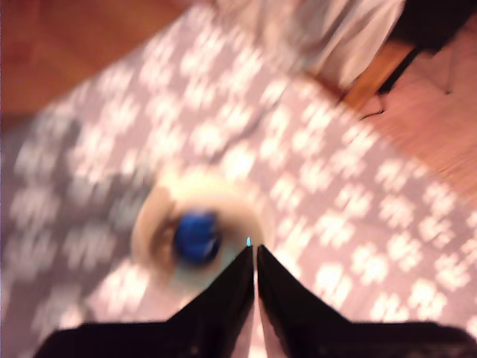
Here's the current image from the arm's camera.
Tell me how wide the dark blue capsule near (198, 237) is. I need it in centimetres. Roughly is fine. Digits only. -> 3
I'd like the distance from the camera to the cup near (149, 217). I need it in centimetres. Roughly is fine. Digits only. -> 21
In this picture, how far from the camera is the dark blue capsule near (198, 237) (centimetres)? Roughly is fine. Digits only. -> 23
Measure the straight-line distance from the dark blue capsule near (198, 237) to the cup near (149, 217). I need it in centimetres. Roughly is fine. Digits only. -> 4
